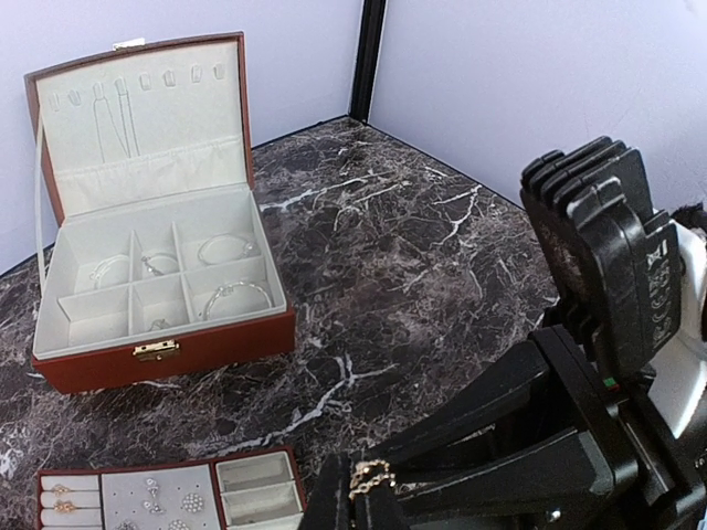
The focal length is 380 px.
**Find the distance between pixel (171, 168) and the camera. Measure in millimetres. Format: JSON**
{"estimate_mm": 371}

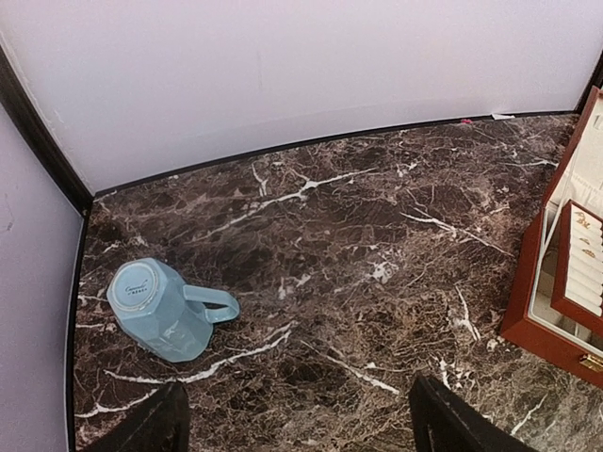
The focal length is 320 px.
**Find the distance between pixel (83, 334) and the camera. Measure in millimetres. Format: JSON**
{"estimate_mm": 338}

